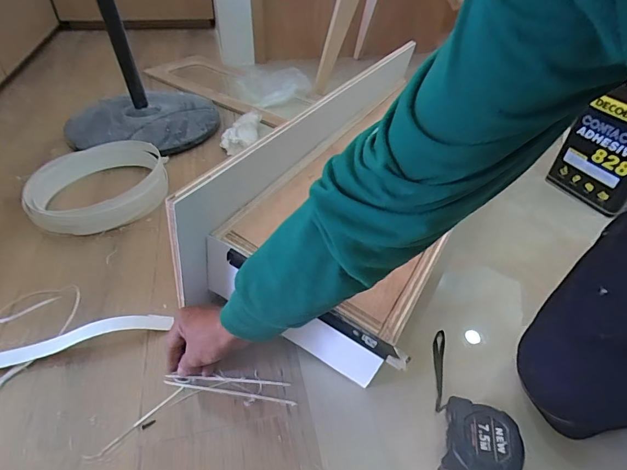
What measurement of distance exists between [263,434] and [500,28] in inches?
17.95

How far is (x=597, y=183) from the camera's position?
0.767 metres

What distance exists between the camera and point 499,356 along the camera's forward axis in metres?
0.676

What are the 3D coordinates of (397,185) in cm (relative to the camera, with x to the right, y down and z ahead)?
(5.7, -3.4, 26.1)

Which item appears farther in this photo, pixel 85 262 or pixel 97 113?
pixel 97 113

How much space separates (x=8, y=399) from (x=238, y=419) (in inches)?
11.05

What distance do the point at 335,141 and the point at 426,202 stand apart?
42.6cm

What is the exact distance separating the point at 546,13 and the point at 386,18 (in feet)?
4.592

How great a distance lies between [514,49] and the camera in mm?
194

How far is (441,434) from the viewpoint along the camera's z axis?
1.494 ft

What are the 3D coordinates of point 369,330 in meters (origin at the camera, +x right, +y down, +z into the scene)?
(0.062, 0.106, 0.426)

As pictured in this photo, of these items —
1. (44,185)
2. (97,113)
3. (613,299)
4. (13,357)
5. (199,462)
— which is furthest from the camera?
(97,113)

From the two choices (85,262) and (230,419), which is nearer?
(230,419)

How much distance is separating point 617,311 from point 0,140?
124.7cm

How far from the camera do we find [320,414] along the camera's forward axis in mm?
472

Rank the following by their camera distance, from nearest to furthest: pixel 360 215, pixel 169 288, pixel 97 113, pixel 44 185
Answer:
pixel 360 215 < pixel 169 288 < pixel 44 185 < pixel 97 113

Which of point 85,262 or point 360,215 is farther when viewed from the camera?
point 85,262

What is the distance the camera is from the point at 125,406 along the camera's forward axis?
47.3 centimetres

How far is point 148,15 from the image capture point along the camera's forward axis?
1620mm

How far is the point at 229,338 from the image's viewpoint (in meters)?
0.428

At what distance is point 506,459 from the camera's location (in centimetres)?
40.1

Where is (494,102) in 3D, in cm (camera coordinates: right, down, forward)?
(10.0, -7.3, 21.1)

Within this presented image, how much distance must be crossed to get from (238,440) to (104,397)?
18.1 cm
